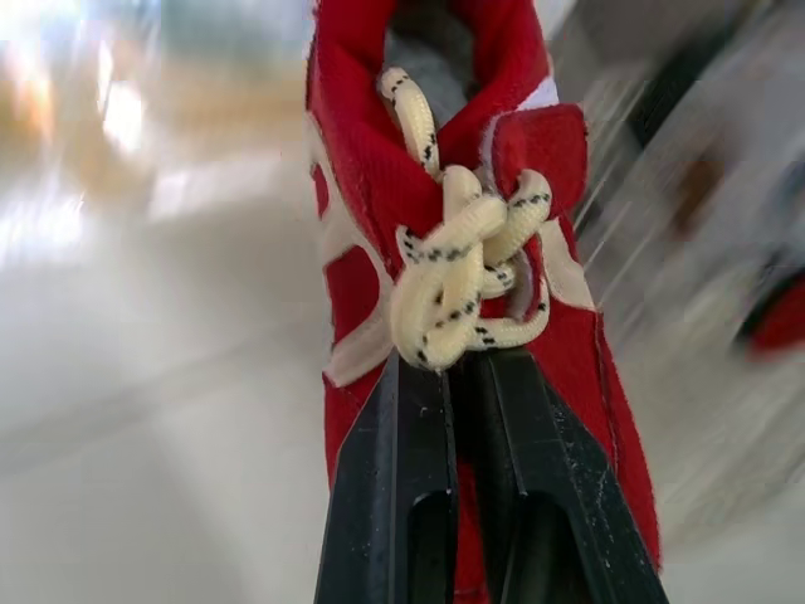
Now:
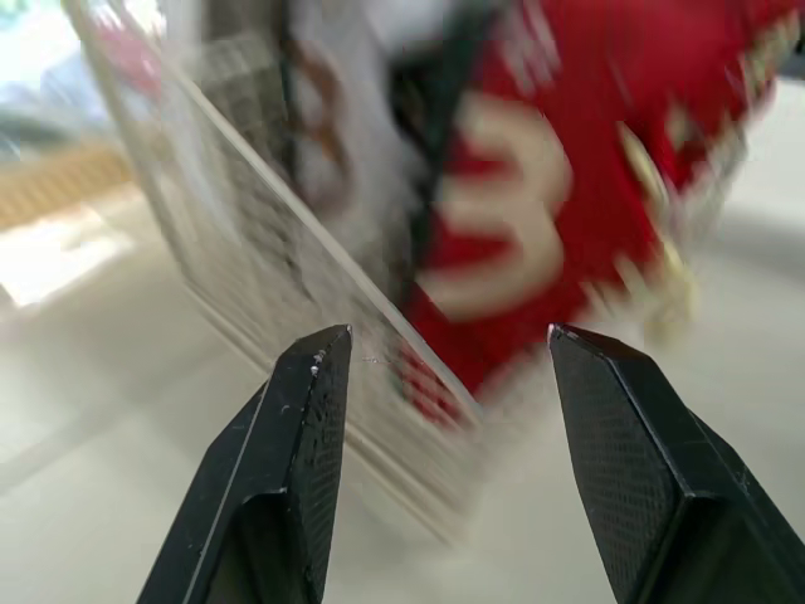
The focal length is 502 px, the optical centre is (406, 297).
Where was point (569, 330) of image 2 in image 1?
on the gripper
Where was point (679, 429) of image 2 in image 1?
on the gripper
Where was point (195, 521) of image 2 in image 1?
on the gripper
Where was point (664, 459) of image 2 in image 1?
on the gripper
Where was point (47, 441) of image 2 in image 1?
[237, 372]
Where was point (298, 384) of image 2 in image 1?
on the gripper
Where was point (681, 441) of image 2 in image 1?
on the gripper
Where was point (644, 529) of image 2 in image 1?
on the gripper
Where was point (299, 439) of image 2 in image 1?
on the gripper
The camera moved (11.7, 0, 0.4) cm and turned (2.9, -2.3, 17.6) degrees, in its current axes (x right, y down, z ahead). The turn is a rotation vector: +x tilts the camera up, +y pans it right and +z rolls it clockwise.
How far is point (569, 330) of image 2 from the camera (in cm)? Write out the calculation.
Match in image 1: it moves with the camera, so can't triangulate
Depth by eye: about 9.6 cm
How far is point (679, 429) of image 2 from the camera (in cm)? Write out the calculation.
Match in image 1: it moves with the camera, so can't triangulate
Depth by eye: about 6.4 cm
